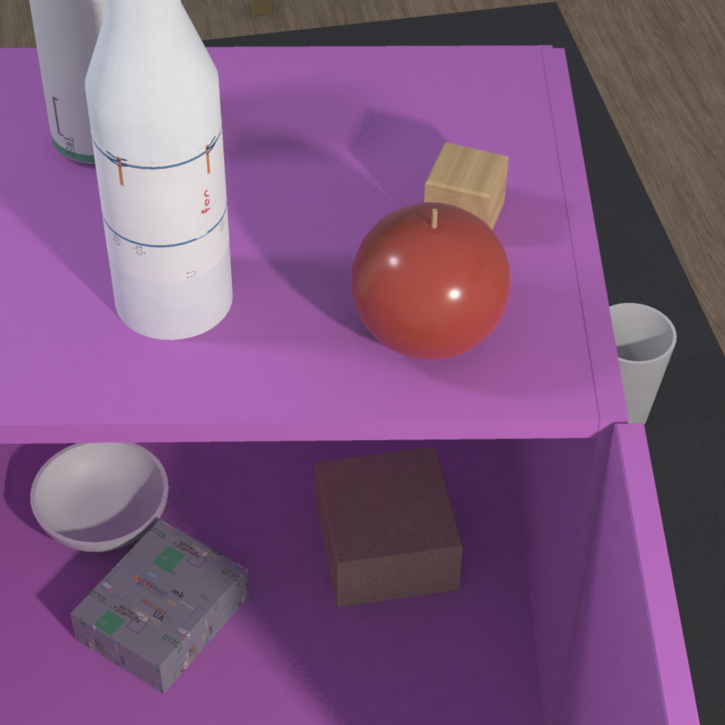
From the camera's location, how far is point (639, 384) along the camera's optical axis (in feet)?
4.959

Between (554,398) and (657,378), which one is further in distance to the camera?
(657,378)

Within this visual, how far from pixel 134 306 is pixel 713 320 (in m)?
2.126

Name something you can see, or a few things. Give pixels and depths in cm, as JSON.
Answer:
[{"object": "bowl", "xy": [99, 495], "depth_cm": 112.6}, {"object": "box", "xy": [161, 605], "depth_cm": 103.4}]

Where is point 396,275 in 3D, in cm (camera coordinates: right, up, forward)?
(1.6, 4.0, 77.6)

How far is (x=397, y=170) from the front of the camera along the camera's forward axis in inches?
36.27

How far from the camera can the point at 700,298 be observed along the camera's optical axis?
9.381 feet

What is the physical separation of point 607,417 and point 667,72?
102.80 inches

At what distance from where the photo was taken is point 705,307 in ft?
9.334

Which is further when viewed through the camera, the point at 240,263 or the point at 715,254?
the point at 715,254

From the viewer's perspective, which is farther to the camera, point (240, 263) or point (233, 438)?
point (240, 263)

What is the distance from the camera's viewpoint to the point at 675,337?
150.8 cm

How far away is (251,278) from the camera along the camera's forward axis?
2.825ft

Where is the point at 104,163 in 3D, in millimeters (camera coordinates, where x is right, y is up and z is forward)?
(-118, 91, 760)

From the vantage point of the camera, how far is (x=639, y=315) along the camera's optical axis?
154.2 cm

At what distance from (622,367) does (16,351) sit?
2.570ft

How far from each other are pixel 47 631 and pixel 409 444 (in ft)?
0.922

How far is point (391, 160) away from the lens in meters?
0.927
